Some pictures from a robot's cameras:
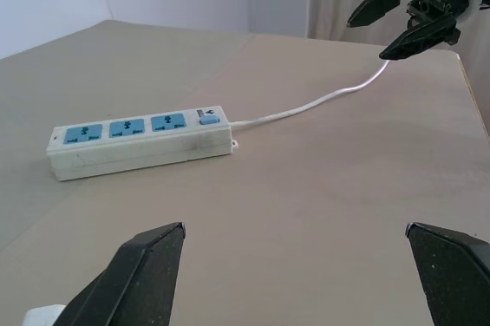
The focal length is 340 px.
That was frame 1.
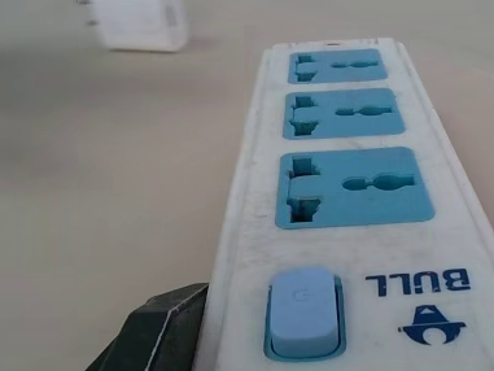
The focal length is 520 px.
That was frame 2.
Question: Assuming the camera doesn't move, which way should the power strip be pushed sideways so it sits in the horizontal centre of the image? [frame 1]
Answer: Right.

